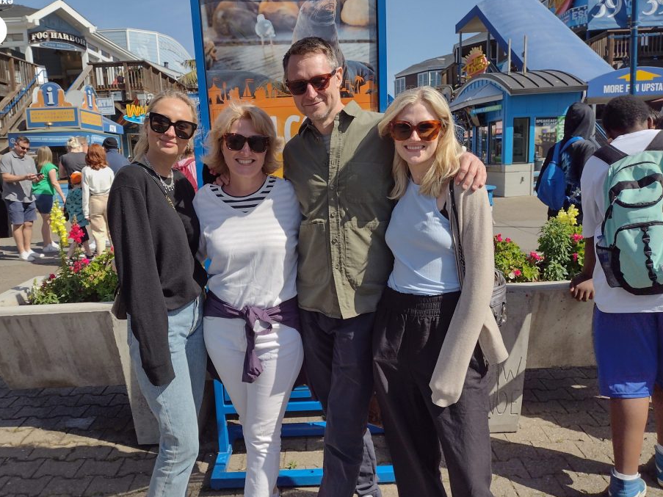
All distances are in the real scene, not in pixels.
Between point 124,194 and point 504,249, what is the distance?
2456 mm

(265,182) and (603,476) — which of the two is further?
(603,476)

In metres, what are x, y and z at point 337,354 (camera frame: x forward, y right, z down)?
(2.10, 0.02, 0.42)

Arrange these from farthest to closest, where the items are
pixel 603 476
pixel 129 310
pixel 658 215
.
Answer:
pixel 603 476, pixel 658 215, pixel 129 310

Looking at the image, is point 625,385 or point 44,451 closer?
point 625,385

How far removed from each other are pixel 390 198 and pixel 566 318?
6.05 feet

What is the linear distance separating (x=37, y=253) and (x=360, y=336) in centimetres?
919

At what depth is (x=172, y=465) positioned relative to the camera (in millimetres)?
2136

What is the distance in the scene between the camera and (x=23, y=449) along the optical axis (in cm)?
326

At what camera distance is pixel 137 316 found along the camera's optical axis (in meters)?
1.91

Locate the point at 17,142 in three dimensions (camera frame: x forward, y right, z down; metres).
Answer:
(8.82, -5.24, -1.77)

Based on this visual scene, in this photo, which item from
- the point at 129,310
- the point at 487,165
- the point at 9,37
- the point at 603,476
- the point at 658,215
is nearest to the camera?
the point at 129,310

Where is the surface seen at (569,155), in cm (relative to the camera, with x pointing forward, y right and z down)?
(412, 179, -70)

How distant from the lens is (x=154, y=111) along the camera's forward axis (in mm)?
2090

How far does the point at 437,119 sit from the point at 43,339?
2.65m

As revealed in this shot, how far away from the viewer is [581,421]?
3.44 metres

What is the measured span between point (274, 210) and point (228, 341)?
21.9 inches

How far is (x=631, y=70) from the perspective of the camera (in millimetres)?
10139

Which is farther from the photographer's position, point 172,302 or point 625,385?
point 625,385

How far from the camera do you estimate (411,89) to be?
199 centimetres

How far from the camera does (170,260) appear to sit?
6.55ft

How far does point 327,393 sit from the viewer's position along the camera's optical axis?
2.21 meters

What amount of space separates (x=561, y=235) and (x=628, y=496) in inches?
63.3
